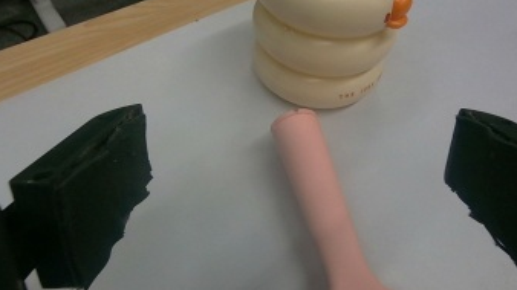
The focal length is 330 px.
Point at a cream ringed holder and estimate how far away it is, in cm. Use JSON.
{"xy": [332, 12], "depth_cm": 18.5}
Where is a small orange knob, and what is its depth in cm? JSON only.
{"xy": [399, 6], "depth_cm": 18.8}
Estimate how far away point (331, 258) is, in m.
0.157
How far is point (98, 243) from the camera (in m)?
0.068
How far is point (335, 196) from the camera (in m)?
0.174
